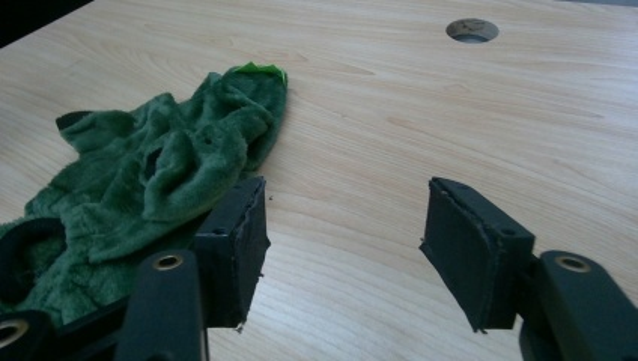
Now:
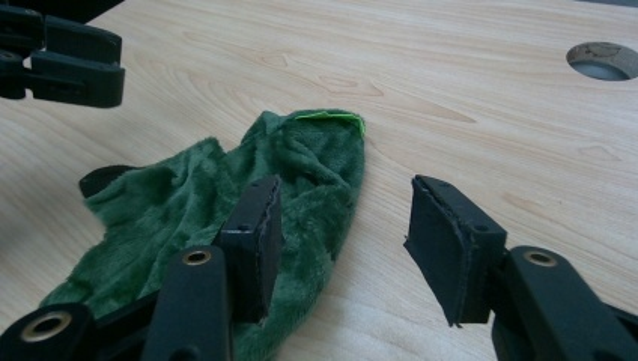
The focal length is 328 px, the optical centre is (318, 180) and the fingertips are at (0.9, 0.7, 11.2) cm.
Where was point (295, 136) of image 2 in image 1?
[231, 82]
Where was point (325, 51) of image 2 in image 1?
[264, 33]
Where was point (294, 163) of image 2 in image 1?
[229, 100]
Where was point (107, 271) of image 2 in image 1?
[80, 181]
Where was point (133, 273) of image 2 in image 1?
[102, 181]
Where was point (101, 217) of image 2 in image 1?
[75, 145]
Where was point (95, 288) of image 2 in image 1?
[71, 189]
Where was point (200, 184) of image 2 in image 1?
[156, 120]
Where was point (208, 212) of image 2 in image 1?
[161, 134]
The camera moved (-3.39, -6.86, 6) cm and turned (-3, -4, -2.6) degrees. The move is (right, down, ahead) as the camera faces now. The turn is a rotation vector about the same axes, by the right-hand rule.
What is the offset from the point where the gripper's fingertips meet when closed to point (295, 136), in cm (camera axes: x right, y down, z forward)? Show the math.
Same point in image 1: (231, 82)
Lens distortion: small
Corrected for the turn = (231, 82) rotated by (3, 4, 2.6) degrees = (259, 61)
Parallax in y = 61 - 136 = -75 px
Pixels from centre = 61 - 180 = -119 px
Depth = (focal length * move down - pixels from centre * move ahead) / parallax = (328 * (-6.86) - (-119) * 6) / (-75) = (-2250.08 - (-714)) / (-75) = -1536.08 / (-75) = 20.5 cm
Right of the camera = (x - centre x) * depth / focal length = (295 - 318) * 20.5 / 328 = -1.4 cm
Down from the camera = (y - centre y) * depth / focal length = (136 - 180) * 20.5 / 328 = -2.8 cm
From the fingertips = (right, down, depth) - fingertips = (-1.4, -2.8, 20.5) - (0.9, 0.7, 11.2) = (-2.3, -3.5, 9.3) cm
If I closed now, would that point be between the fingertips? no
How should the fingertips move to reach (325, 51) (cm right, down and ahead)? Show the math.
Same point in image 1: (264, 33)
Lens distortion: small
Corrected for the turn = (264, 33) rotated by (3, 4, 2.6) degrees = (293, 11)
Parallax in y = 11 - 51 = -40 px
Pixels from centre = 11 - 180 = -169 px
Depth = (focal length * move down - pixels from centre * move ahead) / parallax = (328 * (-6.86) - (-169) * 6) / (-40) = (-2250.08 - (-1014)) / (-40) = -1236.08 / (-40) = 30.9 cm
Right of the camera = (x - centre x) * depth / focal length = (325 - 318) * 30.9 / 328 = 0.7 cm
Down from the camera = (y - centre y) * depth / focal length = (51 - 180) * 30.9 / 328 = -12.2 cm
From the fingertips = (right, down, depth) - fingertips = (0.7, -12.2, 30.9) - (0.9, 0.7, 11.2) = (-0.2, -12.9, 19.7) cm
If I closed now, would that point be between the fingertips? no
